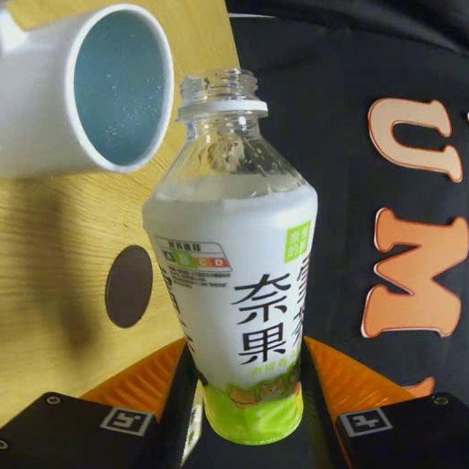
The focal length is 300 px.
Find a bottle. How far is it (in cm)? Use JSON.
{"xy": [229, 210], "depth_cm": 7.3}
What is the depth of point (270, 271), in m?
0.08
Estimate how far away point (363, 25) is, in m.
0.72
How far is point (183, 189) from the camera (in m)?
0.08
